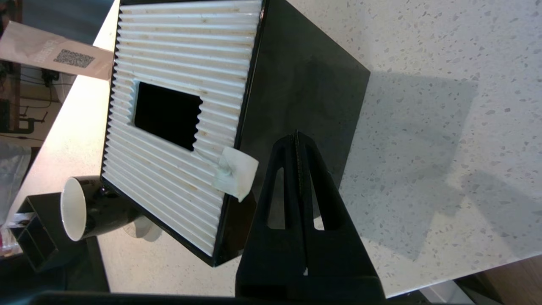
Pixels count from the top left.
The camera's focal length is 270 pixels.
| the small pale square tag seen at column 235, row 171 depth | 127 millimetres |
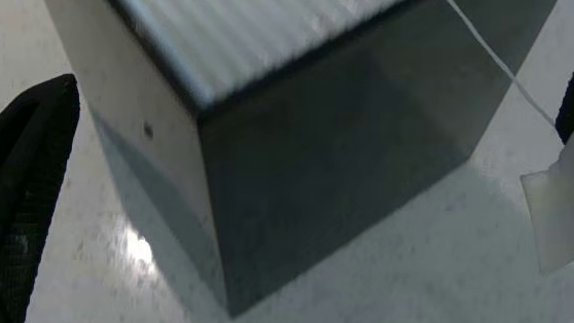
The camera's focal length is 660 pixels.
| the paper tag seen at column 571, row 213 depth | 114 millimetres |
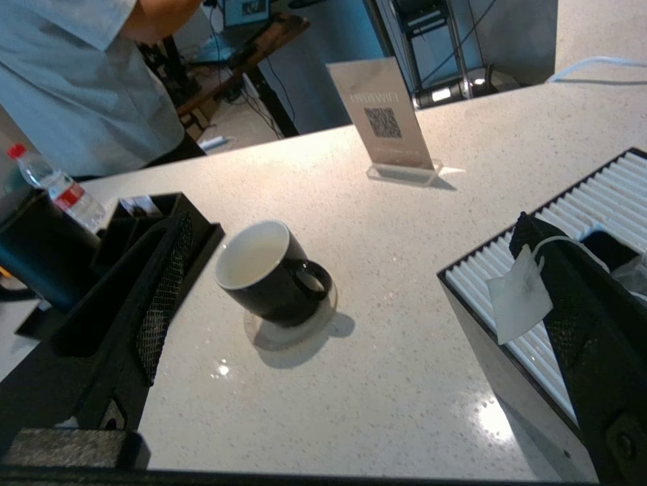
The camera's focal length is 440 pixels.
| pixel column 435, row 293 depth | 426 millimetres |
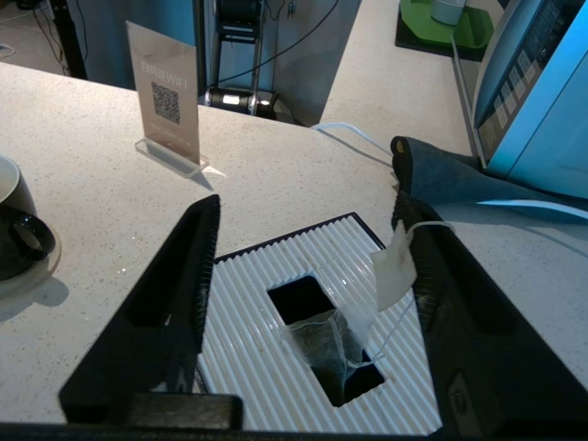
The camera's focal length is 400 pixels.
| pixel column 185, row 324 depth | 78 millimetres |
